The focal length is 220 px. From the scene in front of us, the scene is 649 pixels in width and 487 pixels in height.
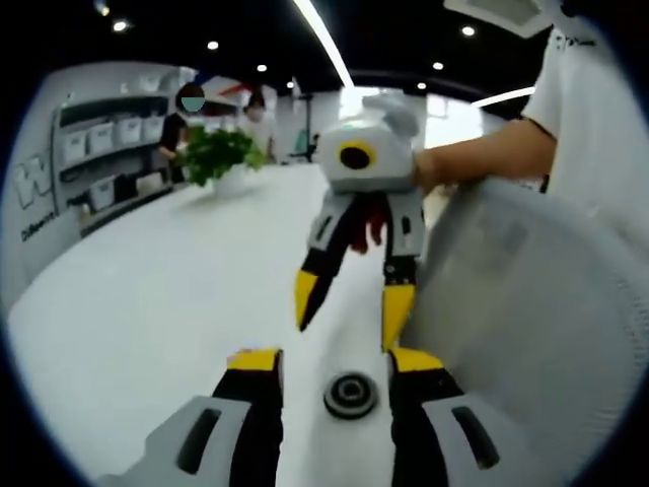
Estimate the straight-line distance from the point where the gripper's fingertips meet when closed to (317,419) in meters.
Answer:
0.082

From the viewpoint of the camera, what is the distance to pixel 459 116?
3681 mm

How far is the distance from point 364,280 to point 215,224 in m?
0.415

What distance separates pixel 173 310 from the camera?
8.99 inches

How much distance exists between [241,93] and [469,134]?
15.819ft

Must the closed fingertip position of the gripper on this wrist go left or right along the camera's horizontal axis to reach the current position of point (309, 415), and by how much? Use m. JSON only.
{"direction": "left", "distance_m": 0.020}

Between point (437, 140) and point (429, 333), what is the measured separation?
16.998 feet

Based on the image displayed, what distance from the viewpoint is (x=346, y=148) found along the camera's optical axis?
13.9cm

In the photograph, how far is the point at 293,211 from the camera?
57.8 cm

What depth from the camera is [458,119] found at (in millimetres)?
3718

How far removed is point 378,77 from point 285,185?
4.640 m

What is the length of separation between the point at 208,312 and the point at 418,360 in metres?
0.249

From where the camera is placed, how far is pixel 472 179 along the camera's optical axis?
0.226 m

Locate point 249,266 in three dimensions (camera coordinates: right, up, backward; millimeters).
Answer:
(-131, -28, -335)

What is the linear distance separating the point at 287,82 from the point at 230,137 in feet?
15.149

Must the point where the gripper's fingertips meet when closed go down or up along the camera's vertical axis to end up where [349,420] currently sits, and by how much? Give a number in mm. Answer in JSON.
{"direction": "down", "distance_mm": 79}

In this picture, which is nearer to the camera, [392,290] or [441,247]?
[392,290]

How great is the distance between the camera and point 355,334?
0.219 m

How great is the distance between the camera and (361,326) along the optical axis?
0.229 m

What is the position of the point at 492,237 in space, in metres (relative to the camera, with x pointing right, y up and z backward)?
(0.163, 0.011, -0.173)

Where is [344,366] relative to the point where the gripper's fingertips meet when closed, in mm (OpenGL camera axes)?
(9, -52, -67)

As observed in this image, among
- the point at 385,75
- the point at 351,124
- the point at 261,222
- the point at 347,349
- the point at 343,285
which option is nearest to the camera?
the point at 351,124

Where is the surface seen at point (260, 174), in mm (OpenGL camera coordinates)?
(-462, 493, -1302)

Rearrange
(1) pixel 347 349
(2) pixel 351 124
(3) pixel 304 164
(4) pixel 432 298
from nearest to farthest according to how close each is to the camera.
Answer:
(2) pixel 351 124, (1) pixel 347 349, (4) pixel 432 298, (3) pixel 304 164

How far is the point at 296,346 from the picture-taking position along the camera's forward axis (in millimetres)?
203

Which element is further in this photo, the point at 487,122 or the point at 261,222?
the point at 487,122
